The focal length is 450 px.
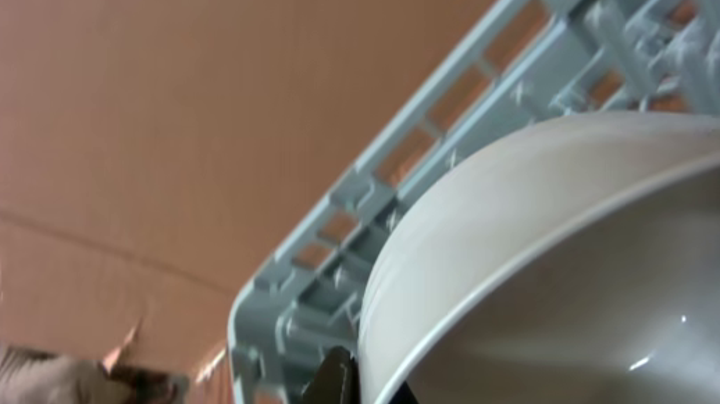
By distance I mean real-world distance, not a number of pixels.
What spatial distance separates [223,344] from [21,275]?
21.7cm

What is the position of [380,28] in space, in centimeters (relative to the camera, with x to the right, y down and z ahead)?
(1.6, -13.9, 36.2)

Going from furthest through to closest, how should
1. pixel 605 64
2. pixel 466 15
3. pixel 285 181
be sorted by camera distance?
pixel 285 181
pixel 466 15
pixel 605 64

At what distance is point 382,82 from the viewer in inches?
15.31

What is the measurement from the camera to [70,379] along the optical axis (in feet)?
4.388

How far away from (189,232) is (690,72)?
1.270 feet

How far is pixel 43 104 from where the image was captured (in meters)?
0.321

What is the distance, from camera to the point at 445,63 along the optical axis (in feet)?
0.955

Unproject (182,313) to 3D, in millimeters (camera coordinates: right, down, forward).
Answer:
(-188, 118, 475)

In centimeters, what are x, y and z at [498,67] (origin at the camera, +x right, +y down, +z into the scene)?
(9.1, -8.9, 29.8)

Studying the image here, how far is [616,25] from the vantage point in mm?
243

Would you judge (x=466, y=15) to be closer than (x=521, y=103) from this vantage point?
No

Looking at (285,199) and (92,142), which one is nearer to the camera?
(92,142)

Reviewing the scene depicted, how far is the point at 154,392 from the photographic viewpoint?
68.65 inches

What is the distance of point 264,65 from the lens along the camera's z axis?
0.354m

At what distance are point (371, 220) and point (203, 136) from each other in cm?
15.7

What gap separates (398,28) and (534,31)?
0.375ft

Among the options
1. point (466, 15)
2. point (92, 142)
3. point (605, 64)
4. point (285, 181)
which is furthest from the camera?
point (285, 181)

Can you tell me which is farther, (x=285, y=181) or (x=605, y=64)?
(x=285, y=181)

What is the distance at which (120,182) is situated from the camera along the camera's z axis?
14.65 inches

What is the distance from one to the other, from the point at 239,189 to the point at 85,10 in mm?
177

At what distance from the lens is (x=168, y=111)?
0.352m

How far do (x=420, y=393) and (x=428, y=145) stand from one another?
0.725 feet
